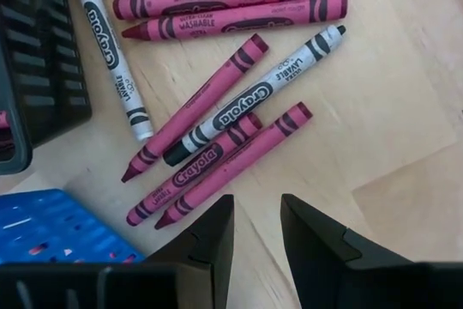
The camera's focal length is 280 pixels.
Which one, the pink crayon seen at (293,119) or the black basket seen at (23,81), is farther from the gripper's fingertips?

The black basket.

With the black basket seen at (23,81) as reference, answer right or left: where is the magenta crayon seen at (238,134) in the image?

Right.

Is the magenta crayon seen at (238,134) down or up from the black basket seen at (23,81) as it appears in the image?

Down.

